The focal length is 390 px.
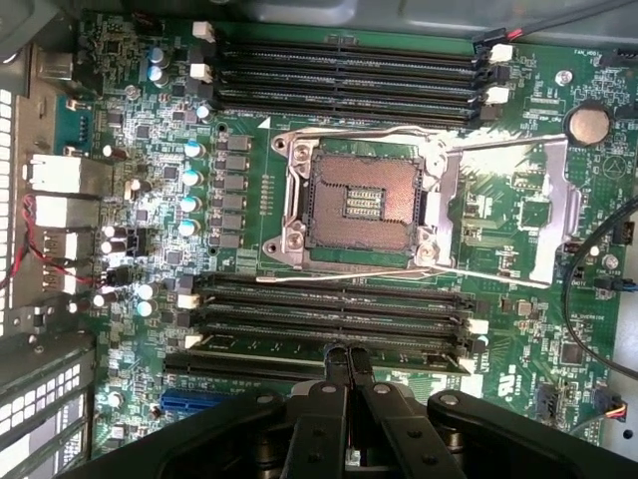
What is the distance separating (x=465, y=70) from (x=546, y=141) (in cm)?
6.9

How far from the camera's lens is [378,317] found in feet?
0.692

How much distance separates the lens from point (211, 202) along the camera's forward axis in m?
0.213

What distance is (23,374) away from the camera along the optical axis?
17.1 cm

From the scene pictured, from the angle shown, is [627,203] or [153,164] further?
[153,164]

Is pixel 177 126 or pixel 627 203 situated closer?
pixel 627 203

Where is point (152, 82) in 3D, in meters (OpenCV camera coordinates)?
(-0.090, -0.087, 0.211)

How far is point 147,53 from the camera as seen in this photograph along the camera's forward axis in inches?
8.28

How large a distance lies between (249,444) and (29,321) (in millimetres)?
162

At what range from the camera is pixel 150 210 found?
0.703ft

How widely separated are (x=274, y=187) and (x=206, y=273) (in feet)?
0.194

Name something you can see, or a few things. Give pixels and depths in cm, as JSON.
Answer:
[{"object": "ram", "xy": [270, 344], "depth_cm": 21.0}, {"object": "CPU socket", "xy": [361, 199], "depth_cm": 21.0}]

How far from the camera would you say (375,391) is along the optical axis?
109mm

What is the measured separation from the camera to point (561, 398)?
0.213 metres

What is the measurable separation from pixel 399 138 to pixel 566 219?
92 millimetres

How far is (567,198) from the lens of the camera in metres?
0.147

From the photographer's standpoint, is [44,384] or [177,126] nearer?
[44,384]

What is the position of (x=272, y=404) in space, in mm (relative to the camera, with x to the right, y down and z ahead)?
(-11, 39, 95)
